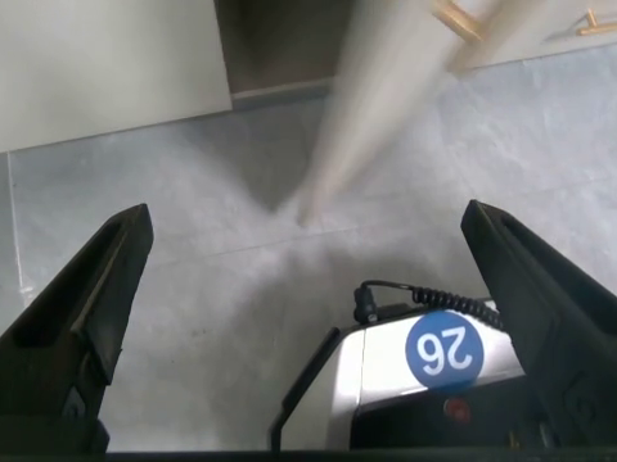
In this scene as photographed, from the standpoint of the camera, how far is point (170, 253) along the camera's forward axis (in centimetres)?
74.5

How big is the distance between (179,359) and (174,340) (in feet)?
0.114

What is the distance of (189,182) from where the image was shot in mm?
766

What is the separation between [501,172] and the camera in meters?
0.836

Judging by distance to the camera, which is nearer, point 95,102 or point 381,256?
point 95,102

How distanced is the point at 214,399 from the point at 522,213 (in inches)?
26.47

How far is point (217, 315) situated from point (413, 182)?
43.9cm

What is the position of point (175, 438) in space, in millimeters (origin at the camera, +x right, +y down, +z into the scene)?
(-233, 364, 711)

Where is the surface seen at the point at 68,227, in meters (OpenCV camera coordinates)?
(-0.434, -0.006, 0.728)

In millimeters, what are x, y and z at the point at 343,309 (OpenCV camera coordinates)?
(62, 142, 757)

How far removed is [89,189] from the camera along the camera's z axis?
74.2 cm

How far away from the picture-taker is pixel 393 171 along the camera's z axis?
0.811 m

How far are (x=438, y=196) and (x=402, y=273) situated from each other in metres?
0.165

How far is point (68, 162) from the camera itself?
0.737m

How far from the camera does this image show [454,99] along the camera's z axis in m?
0.841

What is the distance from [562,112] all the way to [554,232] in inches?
9.65

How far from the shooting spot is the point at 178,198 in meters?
0.760

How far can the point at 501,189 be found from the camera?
0.832 meters

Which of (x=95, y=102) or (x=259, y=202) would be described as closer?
(x=95, y=102)

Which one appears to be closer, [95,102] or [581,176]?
[95,102]

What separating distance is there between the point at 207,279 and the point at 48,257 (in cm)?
28.9
